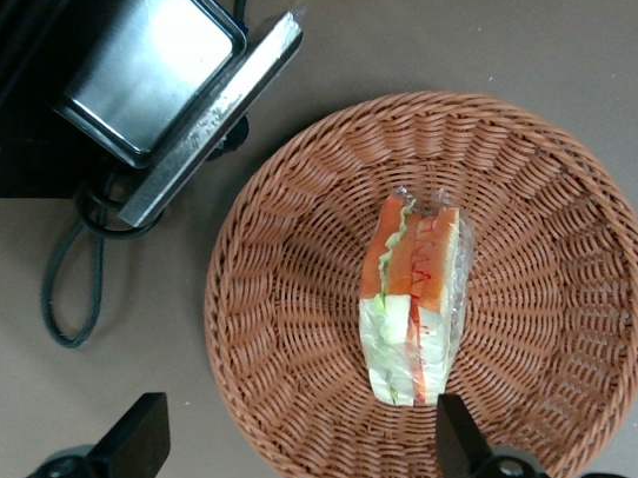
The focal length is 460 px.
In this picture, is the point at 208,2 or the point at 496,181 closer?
the point at 208,2

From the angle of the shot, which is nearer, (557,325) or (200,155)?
(200,155)

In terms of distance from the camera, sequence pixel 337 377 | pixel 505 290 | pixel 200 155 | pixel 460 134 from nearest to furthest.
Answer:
pixel 200 155
pixel 460 134
pixel 505 290
pixel 337 377

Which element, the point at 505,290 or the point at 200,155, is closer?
the point at 200,155

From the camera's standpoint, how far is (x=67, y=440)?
0.38 m

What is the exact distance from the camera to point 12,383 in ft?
1.24

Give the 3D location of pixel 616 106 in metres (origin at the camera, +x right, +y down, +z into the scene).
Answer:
(0.216, -0.096, 0.324)

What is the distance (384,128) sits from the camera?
0.977ft

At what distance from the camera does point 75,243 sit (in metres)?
0.36

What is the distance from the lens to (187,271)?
1.176ft

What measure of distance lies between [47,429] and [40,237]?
0.521 ft

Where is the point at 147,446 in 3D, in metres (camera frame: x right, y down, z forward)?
(-0.050, 0.061, 0.132)

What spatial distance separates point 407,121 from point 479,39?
0.10 metres

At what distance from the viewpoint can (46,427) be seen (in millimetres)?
379

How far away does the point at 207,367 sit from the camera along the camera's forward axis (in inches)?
14.32

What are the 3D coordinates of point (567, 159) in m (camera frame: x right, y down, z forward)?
(0.153, -0.049, 0.274)

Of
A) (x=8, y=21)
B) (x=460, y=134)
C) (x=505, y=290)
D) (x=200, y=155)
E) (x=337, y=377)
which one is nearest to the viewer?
(x=8, y=21)

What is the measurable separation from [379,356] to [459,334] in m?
0.05

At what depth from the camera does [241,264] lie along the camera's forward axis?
310 millimetres

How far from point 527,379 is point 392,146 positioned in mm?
200

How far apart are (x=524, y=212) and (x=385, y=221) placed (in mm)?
111

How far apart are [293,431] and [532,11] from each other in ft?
1.14

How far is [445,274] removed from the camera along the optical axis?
23.0 centimetres
